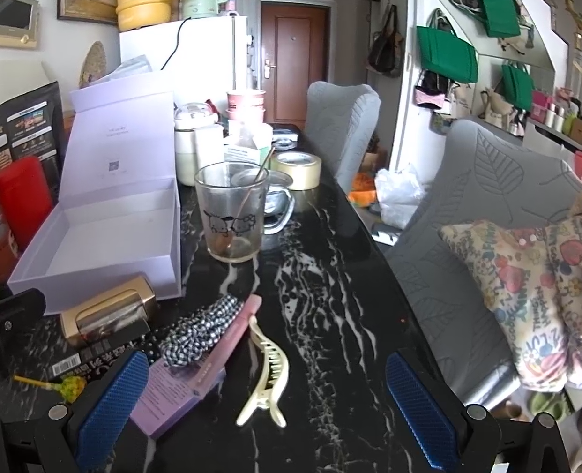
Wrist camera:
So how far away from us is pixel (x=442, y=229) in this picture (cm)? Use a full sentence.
Seen from the camera, pixel (x=442, y=229) lies at a depth of 39.7 cm.
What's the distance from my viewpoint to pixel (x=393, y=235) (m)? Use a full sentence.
From where the picture was taken, pixel (x=393, y=235) is about 1.661 m away.
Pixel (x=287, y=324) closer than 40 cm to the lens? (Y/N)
Y
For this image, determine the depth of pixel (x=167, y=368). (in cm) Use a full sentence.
The distance from the camera to pixel (x=167, y=368) is 21.0 cm.
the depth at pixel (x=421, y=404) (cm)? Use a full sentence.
The distance between the lens and pixel (x=421, y=404) is 7.4 cm.
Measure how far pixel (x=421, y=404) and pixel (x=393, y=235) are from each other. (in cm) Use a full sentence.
The segment joining pixel (x=421, y=404) and pixel (x=393, y=235) has a length of 168.9 cm.
